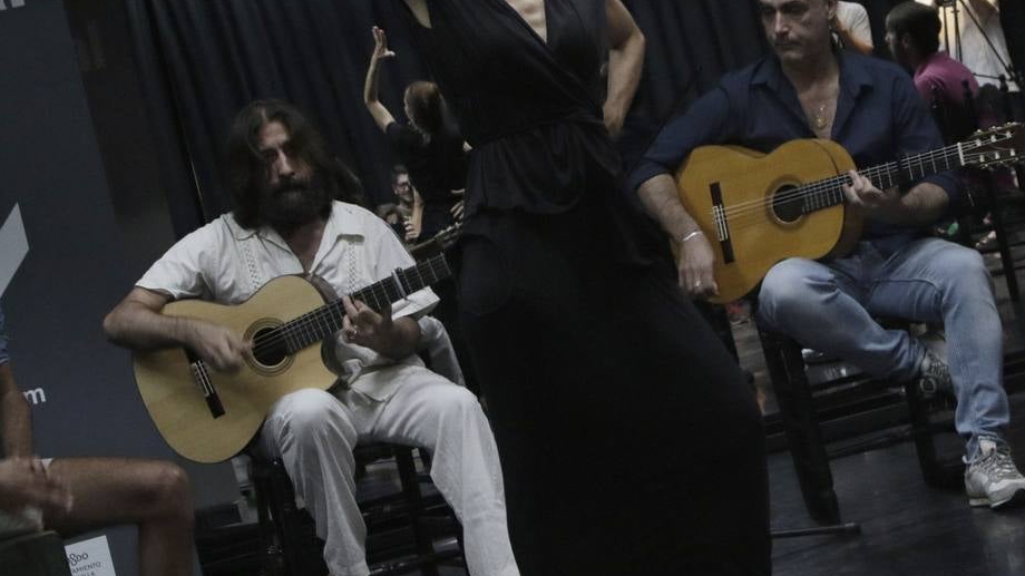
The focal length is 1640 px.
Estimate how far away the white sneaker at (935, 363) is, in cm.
421.5
